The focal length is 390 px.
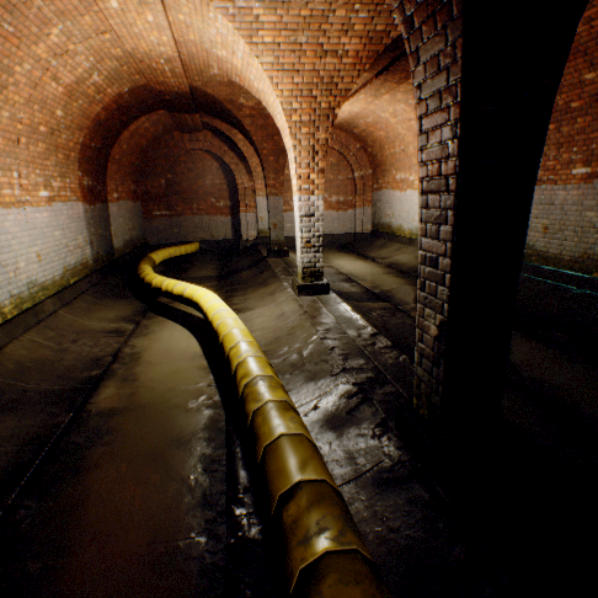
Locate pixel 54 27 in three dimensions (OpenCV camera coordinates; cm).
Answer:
(-332, -367, 537)

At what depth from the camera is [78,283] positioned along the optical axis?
323 inches

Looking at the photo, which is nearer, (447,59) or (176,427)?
(447,59)

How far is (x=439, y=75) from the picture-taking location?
2.22 m

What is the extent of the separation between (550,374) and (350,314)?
274cm

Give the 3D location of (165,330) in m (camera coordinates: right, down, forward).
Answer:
(-2.47, 0.59, 7.22)

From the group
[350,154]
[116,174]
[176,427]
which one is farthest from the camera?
[350,154]

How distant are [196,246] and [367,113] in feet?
26.6

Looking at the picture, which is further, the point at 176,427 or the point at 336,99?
the point at 336,99

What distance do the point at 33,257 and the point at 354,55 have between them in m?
6.11

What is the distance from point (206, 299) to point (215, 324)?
1.22 m

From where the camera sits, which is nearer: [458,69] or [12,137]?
[458,69]

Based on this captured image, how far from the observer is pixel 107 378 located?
5.30 m

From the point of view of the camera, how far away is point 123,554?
2609 mm

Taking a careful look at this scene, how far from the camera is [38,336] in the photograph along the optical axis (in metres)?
5.87

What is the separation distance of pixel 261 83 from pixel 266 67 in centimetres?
59

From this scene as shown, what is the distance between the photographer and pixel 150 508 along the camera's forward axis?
9.84 ft

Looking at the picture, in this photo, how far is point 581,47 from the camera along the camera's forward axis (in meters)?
6.22

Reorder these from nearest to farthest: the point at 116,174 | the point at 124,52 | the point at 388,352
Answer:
the point at 388,352, the point at 124,52, the point at 116,174

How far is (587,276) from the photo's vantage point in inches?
281

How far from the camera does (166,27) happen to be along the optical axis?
5854 mm

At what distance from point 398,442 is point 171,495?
1867 millimetres

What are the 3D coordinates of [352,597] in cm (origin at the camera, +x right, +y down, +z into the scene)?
(22, 121, 157)
